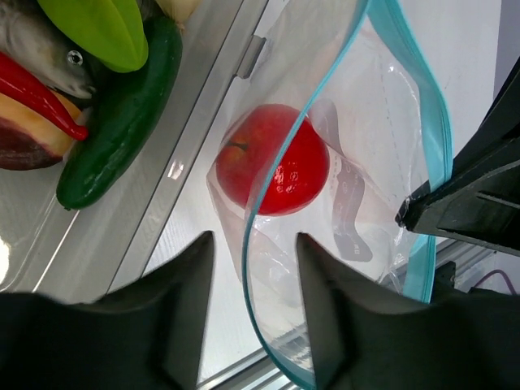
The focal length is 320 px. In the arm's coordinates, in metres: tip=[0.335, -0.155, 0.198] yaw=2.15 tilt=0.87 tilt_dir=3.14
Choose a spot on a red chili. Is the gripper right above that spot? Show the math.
Red chili: at (20, 85)
Going straight down, the gripper lands at: (152, 189)
Error right in the image ≈ -0.091 m
Error up in the image ≈ 0.078 m
Image right, in the arm's axes = (cos(yaw), sin(yaw)) = (cos(2.15), sin(2.15)) = (-0.547, 0.837)
Image up, in the arm's axes = (-sin(yaw), cos(yaw)) = (-0.837, -0.547)
Move = error right × image right + error up × image up = -0.091 × (-0.547, 0.837) + 0.078 × (-0.837, -0.547) = (-0.016, -0.119) m
New position = tip + move = (0.335, -0.155) + (-0.016, -0.119) = (0.319, -0.274) m
Length of the move = √((-0.016)² + (-0.119)²) = 0.120 m
Lined up (within 0.02 m)? 0.120 ≥ 0.02, so no
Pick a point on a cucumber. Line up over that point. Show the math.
Cucumber: at (125, 115)
Going straight down, the gripper lands at: (152, 189)
Error right in the image ≈ -0.030 m
Error up in the image ≈ 0.064 m
Image right, in the arm's axes = (cos(yaw), sin(yaw)) = (cos(2.15), sin(2.15)) = (-0.547, 0.837)
Image up, in the arm's axes = (-sin(yaw), cos(yaw)) = (-0.837, -0.547)
Move = error right × image right + error up × image up = -0.030 × (-0.547, 0.837) + 0.064 × (-0.837, -0.547) = (-0.037, -0.060) m
New position = tip + move = (0.335, -0.155) + (-0.037, -0.060) = (0.298, -0.215) m
Length of the move = √((-0.037)² + (-0.060)²) = 0.070 m
Already lined up (within 0.02 m)? 0.070 ≥ 0.02, so no
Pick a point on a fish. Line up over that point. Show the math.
Fish: at (31, 40)
Going straight down, the gripper lands at: (152, 189)
Error right in the image ≈ -0.083 m
Error up in the image ≈ 0.108 m
Image right, in the arm's axes = (cos(yaw), sin(yaw)) = (cos(2.15), sin(2.15)) = (-0.547, 0.837)
Image up, in the arm's axes = (-sin(yaw), cos(yaw)) = (-0.837, -0.547)
Move = error right × image right + error up × image up = -0.083 × (-0.547, 0.837) + 0.108 × (-0.837, -0.547) = (-0.045, -0.129) m
New position = tip + move = (0.335, -0.155) + (-0.045, -0.129) = (0.290, -0.284) m
Length of the move = √((-0.045)² + (-0.129)²) = 0.137 m
Already lined up (within 0.02 m)? 0.137 ≥ 0.02, so no
